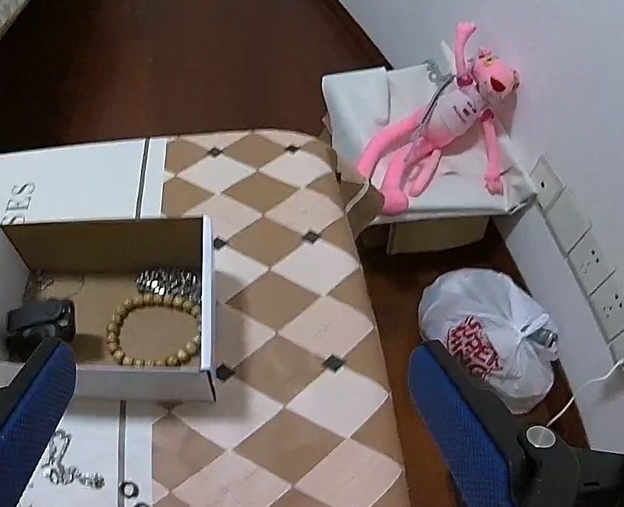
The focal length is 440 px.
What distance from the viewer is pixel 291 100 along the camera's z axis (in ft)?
4.11

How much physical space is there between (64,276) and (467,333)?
575mm

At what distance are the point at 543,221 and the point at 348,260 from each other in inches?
22.21

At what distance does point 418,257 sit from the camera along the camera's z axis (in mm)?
950

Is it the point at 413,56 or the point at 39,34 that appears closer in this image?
the point at 413,56

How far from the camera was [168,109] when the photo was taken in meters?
1.18

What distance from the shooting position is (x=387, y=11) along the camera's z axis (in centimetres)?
119.7

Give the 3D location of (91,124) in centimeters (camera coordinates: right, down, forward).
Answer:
(-63.0, -37.0, 111.4)

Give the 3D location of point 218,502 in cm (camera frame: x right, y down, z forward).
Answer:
(-5.7, 17.1, 26.0)

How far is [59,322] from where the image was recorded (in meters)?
0.27

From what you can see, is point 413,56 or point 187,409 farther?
point 413,56

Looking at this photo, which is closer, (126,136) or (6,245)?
(6,245)

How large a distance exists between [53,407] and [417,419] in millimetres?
751

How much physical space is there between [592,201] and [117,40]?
1.62m

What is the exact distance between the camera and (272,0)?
1.71m

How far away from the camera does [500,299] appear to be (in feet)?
2.40

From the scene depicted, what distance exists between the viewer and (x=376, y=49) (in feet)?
4.43

